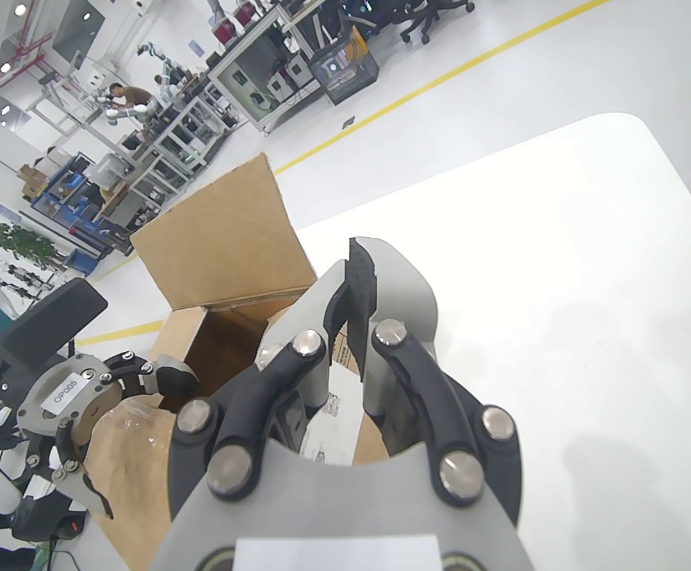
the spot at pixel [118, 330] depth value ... 3.04 metres.
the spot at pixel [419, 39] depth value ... 2.50 metres.
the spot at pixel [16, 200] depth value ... 4.10 metres.
